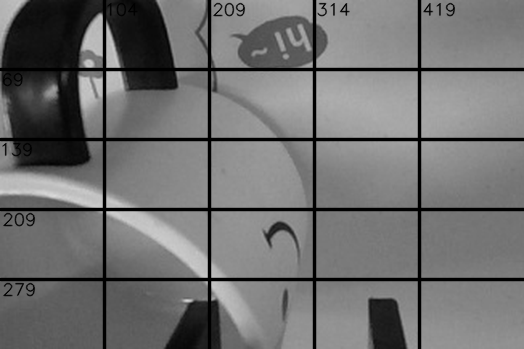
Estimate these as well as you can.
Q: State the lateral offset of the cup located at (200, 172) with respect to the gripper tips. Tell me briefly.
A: 2.0 cm to the left.
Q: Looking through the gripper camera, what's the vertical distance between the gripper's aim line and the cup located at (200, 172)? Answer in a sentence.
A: That's 4.7 cm up, gripper frame.
